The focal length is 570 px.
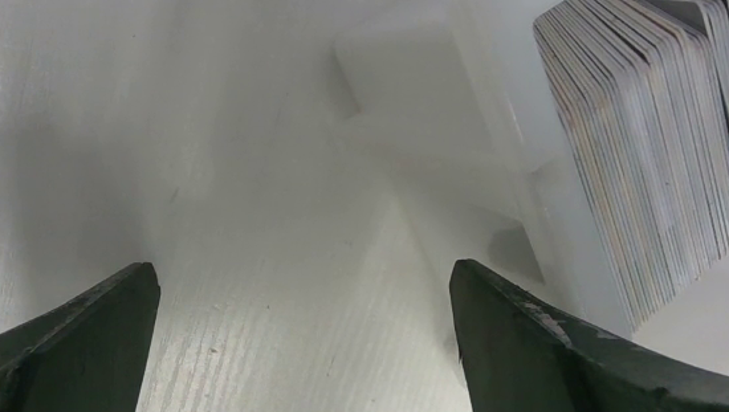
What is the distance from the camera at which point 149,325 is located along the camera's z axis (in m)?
0.136

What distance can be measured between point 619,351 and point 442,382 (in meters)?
0.116

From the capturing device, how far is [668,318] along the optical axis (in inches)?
9.75

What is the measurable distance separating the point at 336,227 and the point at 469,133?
0.072 m

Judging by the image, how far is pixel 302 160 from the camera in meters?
0.157

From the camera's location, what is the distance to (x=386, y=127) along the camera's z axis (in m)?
0.149

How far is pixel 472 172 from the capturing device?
0.111 metres

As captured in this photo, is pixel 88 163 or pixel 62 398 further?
pixel 88 163

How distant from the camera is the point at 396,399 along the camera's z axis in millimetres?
192

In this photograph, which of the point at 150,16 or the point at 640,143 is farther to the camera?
the point at 150,16

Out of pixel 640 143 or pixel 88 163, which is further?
pixel 88 163

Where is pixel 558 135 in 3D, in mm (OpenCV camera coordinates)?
(29, -11, 90)

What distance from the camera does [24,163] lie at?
126 millimetres

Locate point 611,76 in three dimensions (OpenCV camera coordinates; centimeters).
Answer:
(4.3, -2.3, 10.5)

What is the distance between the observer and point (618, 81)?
4.09 inches

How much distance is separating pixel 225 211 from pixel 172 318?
0.106 feet

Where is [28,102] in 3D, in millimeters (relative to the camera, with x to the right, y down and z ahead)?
(-77, -24, 123)

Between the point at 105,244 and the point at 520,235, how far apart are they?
98 millimetres

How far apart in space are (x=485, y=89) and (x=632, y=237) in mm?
49

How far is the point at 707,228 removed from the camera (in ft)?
0.399

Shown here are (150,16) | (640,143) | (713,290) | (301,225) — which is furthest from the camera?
(713,290)

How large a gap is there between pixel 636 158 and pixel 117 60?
0.371 ft

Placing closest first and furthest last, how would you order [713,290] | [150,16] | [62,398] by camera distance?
1. [62,398]
2. [150,16]
3. [713,290]
